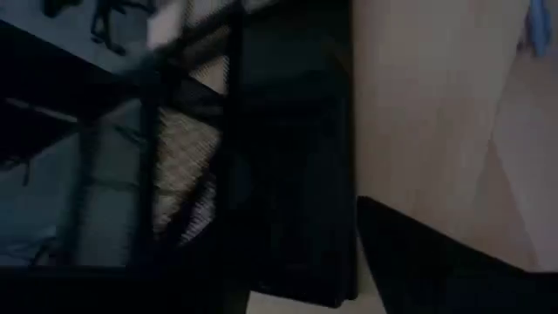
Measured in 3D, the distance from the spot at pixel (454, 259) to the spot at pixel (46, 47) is 75.5 inches.
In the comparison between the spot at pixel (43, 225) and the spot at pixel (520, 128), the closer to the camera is the spot at pixel (520, 128).
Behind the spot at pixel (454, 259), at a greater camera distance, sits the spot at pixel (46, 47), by 53.2 inches.
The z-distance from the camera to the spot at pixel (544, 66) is 10.0 inches.
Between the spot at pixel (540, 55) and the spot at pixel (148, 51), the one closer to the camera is the spot at pixel (540, 55).
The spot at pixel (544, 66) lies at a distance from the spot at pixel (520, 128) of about 2.4 inches.
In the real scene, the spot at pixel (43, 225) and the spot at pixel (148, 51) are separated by 90.9 inches, point to point.
